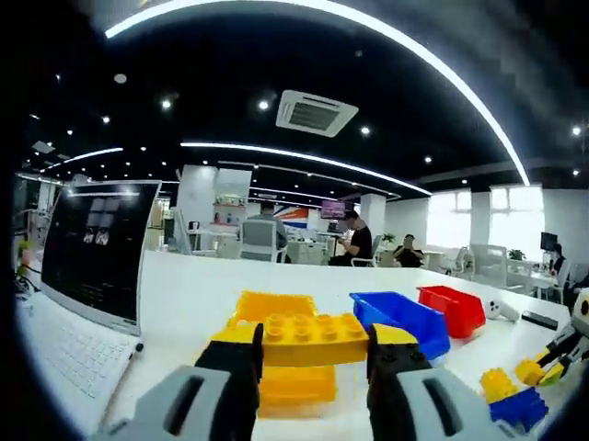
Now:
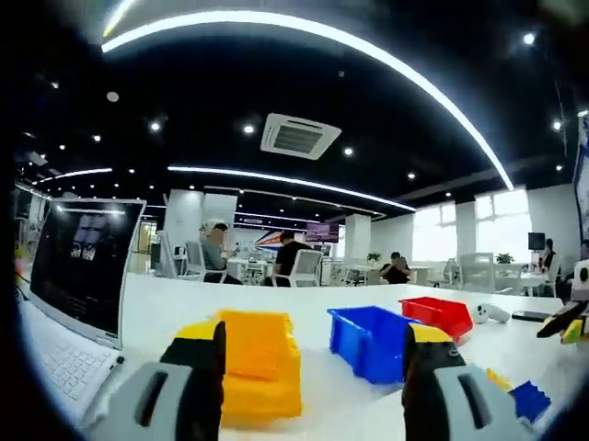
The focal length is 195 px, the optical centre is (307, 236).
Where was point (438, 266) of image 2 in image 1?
[451, 253]
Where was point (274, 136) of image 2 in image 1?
[290, 112]
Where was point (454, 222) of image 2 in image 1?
[469, 210]
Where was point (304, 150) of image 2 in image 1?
[320, 127]
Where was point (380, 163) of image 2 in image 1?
[398, 144]
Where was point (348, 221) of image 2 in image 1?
[363, 200]
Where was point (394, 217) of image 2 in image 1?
[409, 199]
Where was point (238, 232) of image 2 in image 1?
[253, 207]
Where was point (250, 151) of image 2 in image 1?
[265, 126]
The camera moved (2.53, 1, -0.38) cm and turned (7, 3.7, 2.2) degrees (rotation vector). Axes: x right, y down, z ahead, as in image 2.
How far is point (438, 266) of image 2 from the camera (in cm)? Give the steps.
In image 1: (451, 253)
Lens distortion: too large to triangulate
Depth by eye ≈ 419.4 cm
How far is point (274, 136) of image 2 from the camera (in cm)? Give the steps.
In image 1: (290, 112)
Lens distortion: too large to triangulate
Depth by eye ≈ 228.4 cm
